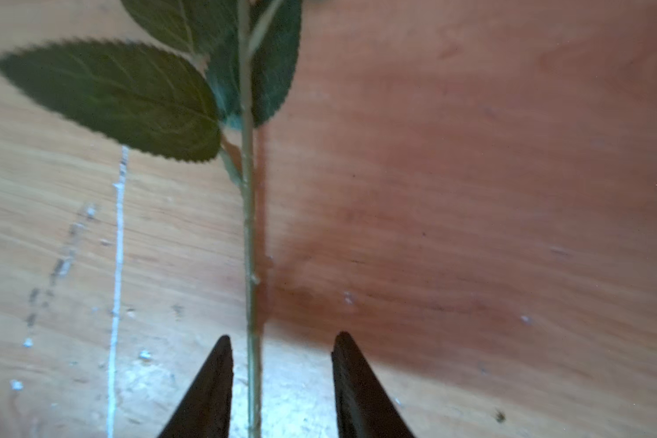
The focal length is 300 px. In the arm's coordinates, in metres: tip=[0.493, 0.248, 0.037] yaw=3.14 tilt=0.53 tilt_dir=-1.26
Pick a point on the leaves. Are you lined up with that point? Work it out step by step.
Leaves: pixel (110, 97)
Going straight down, the gripper lands at: (289, 325)
Offset right in the image ≈ -0.042 m
Offset up in the image ≈ 0.071 m
Image right, in the arm's axes = (cos(yaw), sin(yaw)) = (cos(3.14), sin(3.14)) = (-1.000, 0.002)
Image up, in the arm's axes = (-sin(yaw), cos(yaw)) = (-0.002, -1.000)
Move = offset right · image right + offset up · image up = -0.042 · (-1.000, 0.002) + 0.071 · (-0.002, -1.000) = (0.042, -0.071) m
Target = tip + move = (0.493, 0.248) + (0.042, -0.071) = (0.535, 0.177) m
Distance to move = √(0.042² + (-0.071)²) = 0.082 m
Lined up (within 0.02 m)? 0.082 ≥ 0.02, so no
